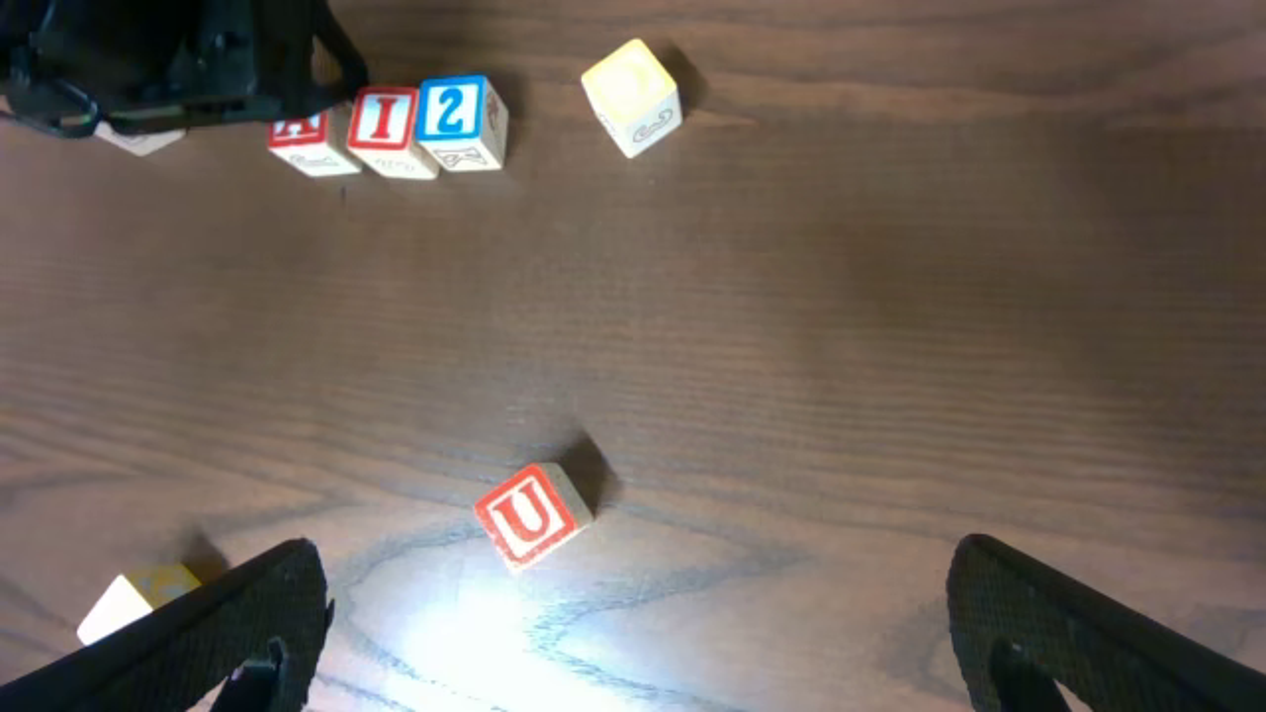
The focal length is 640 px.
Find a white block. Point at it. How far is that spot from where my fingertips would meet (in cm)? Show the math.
Where the fingertips would meet: at (625, 588), depth ≈ 9.5 cm
White block: at (463, 117), depth ≈ 26.9 cm
Ahead = object depth − fingertip depth = 26.9 − 9.5 = 17.4 cm
Right of the fingertips ≈ -6.8 cm
Down from the fingertips ≈ -13.4 cm
Total distance = √(ahead² + right² + down²) = √(17.4² + (-6.8)² + (-13.4)²) = 23.0 cm
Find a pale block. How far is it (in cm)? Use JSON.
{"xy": [143, 590], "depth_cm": 26.7}
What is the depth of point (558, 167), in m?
0.29
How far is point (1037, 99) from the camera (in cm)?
26.2
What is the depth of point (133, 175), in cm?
33.4
